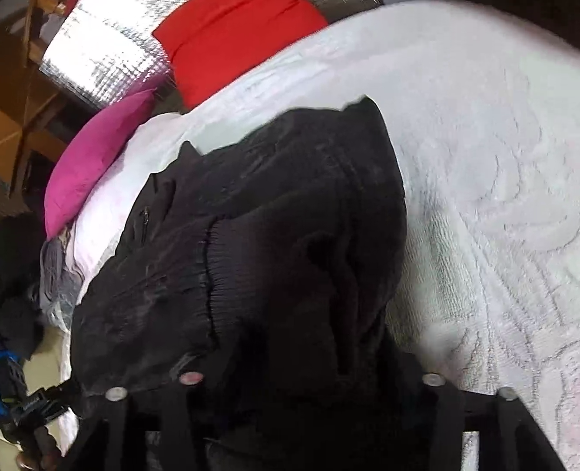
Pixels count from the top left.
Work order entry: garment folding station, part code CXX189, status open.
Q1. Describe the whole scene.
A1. A crumpled black cloth item lies on a white quilted surface that looks like a bed. Behind it are a pink cushion, a red item and something shiny and silvery. Dark gripper parts show along the bottom edge.

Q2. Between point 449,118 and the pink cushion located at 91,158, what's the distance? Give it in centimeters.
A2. 63.0

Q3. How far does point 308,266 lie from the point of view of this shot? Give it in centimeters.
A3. 11.2

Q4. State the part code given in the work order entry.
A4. The part code is CXX189.

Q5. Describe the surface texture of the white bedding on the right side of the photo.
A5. Quilted, with wavy raised lines

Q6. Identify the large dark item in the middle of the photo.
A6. It is a piece of black fabric, apparently a garment, lying bunched and folded.

